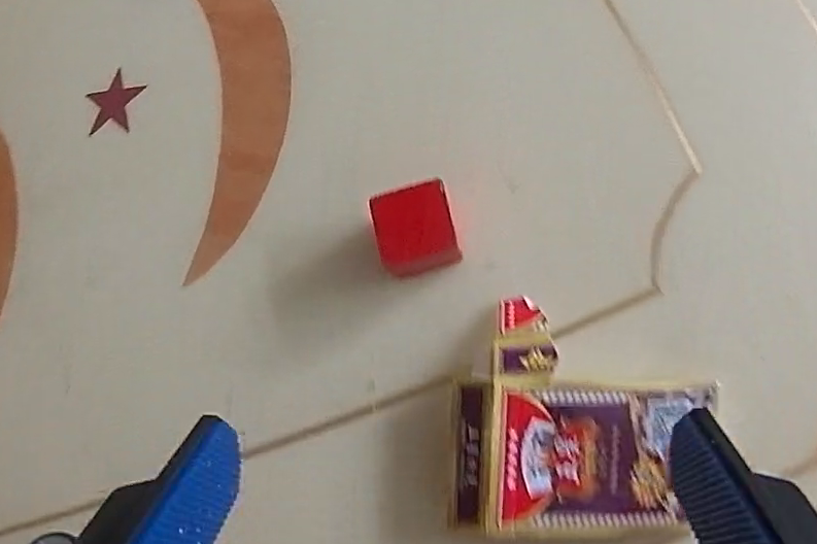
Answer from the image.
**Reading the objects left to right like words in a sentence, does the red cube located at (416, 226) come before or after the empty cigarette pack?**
before

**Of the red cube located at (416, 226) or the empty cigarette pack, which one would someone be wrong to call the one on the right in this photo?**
the red cube

